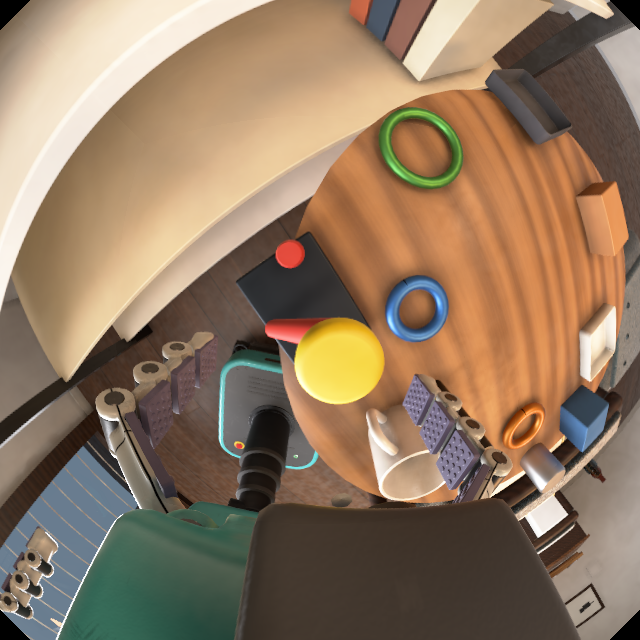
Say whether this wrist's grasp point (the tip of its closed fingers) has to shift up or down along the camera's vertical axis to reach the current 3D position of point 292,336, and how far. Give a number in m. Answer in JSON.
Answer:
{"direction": "up", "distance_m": 0.020}

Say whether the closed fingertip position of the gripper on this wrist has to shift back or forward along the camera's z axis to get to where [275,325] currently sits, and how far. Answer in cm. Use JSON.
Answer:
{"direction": "forward", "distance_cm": 6.7}

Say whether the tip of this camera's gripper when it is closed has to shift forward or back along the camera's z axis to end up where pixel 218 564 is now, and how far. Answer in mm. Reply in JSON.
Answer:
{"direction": "back", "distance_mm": 123}

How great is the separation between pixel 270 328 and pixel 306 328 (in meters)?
0.086

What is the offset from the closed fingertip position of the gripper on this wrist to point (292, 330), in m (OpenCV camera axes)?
(-0.016, -0.024, 0.025)

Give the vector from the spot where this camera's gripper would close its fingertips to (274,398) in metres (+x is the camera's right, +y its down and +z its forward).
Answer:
(-0.178, 0.280, 0.841)

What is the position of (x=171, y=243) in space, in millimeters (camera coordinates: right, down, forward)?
(-308, -159, 464)

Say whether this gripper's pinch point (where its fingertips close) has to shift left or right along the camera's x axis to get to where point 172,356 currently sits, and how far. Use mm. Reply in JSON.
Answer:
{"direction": "left", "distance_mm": 65}

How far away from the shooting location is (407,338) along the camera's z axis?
270 mm

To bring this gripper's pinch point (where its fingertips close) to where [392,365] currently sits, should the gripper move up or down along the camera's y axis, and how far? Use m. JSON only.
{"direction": "down", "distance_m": 0.023}

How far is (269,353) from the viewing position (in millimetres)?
1043

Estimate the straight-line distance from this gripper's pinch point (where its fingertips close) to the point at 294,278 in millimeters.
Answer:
125

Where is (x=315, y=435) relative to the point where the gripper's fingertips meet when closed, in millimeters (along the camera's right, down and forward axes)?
(-4, 124, 178)

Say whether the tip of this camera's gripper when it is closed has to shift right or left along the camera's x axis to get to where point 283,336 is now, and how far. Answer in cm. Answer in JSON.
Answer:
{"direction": "left", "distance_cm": 2.5}

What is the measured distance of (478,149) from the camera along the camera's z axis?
222 millimetres

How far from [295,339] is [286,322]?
0.026 meters

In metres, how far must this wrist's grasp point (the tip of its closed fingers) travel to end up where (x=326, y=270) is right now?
0.126

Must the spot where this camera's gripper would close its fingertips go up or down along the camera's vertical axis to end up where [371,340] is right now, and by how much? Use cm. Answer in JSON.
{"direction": "up", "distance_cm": 2.3}

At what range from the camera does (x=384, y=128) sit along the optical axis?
0.685ft
